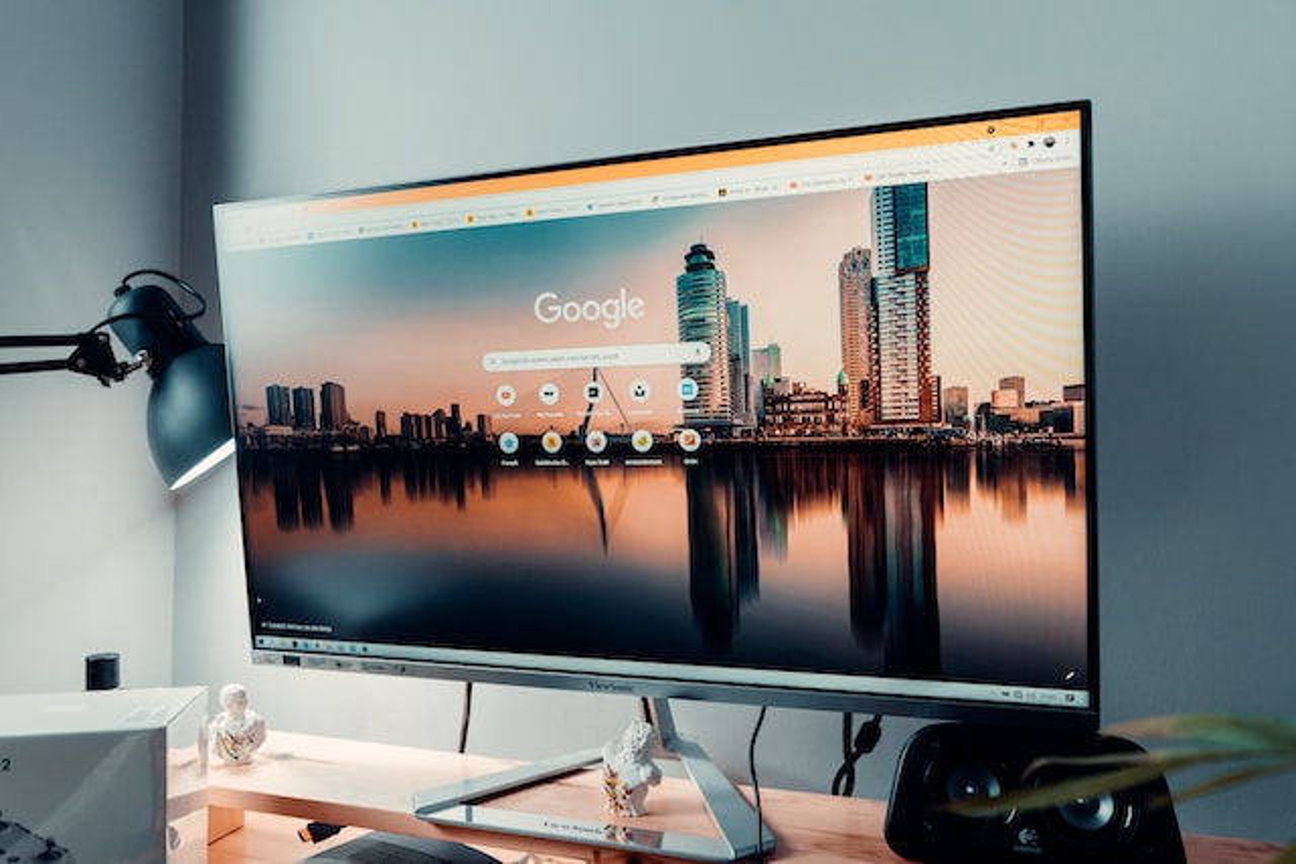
Input: I want to know how far the white figurine seen at (630, 769) is from the camera. Measure in mm.
Output: ~1139 mm.
Input: Compute the depth of the monitor screen in camera coordinates. Measure in mm.
Output: ~1139 mm.
Input: Which is more close to camera, the point at (57, 387) or the point at (640, 577)?
Output: The point at (640, 577).
